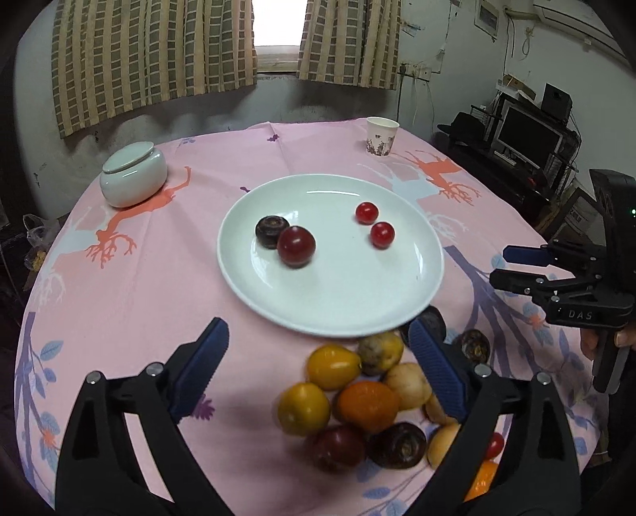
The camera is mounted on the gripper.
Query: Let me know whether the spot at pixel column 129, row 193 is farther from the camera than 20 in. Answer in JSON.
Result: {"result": false}
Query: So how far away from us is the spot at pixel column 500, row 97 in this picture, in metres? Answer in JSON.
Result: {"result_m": 1.017}
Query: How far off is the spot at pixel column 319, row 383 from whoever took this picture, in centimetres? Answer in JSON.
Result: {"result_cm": 16.5}
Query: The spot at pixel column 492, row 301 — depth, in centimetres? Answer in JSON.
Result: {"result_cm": 25.0}
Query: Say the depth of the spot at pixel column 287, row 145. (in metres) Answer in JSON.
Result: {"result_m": 0.490}
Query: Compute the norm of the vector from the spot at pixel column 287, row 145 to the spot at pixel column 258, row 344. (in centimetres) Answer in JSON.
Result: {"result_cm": 42.5}
